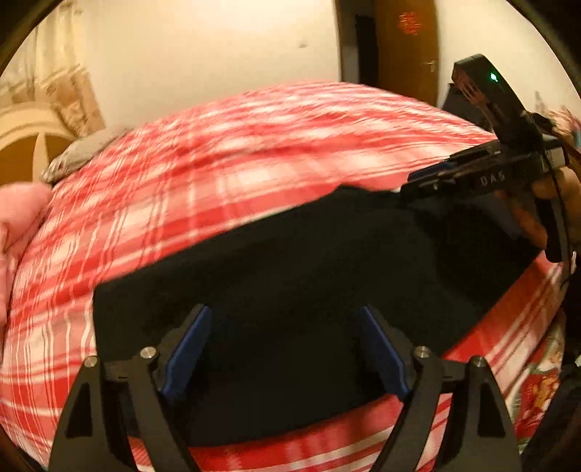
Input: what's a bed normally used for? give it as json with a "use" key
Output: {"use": "sleeping or resting"}
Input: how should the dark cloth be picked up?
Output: pinch an edge and lift gently
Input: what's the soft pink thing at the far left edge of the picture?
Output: looks like a pillow
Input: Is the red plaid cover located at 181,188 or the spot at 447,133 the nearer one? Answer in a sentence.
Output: The closer one is the red plaid cover located at 181,188.
